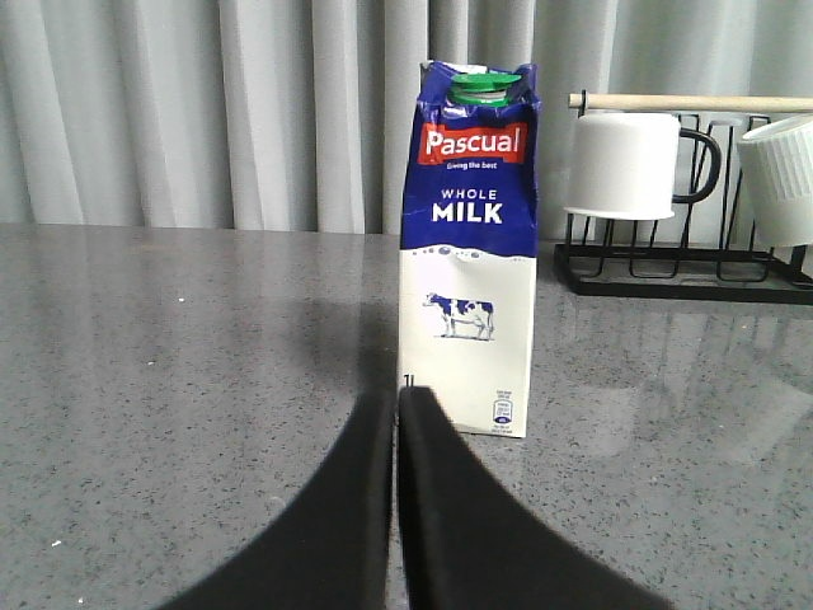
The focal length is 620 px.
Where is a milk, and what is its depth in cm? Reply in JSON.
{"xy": [466, 248], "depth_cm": 32.8}
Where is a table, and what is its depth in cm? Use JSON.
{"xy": [154, 383], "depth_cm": 40.8}
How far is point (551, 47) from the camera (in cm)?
74.7
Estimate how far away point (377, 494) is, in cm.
8.1
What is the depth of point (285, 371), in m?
0.426
